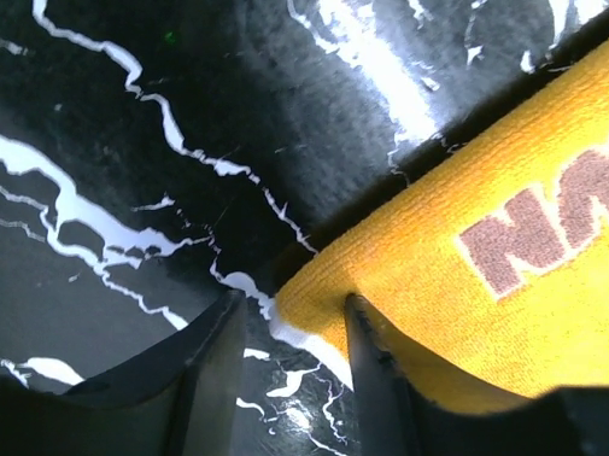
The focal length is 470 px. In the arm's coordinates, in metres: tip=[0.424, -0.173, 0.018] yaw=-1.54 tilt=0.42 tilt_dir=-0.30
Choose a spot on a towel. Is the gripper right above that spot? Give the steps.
Towel: pixel (589, 299)
Where the gripper would land: (294, 304)
Gap right in the image ≈ 0.101 m
Gap up in the image ≈ -0.004 m
Image right, in the arm's axes = (cos(yaw), sin(yaw)) = (cos(-1.54), sin(-1.54)) = (0.031, -1.000)
Image up, in the arm's axes = (-sin(yaw), cos(yaw)) = (1.000, 0.031)
Move = gap right × image right + gap up × image up = 0.101 × (0.031, -1.000) + (-0.004) × (1.000, 0.031) = (-0.001, -0.101) m
Target = tip + move = (0.424, -0.173) + (-0.001, -0.101) = (0.423, -0.274) m
Distance to move = √((-0.001)² + (-0.101)²) = 0.101 m
Lined up (within 0.02 m)? 0.101 ≥ 0.02, so no
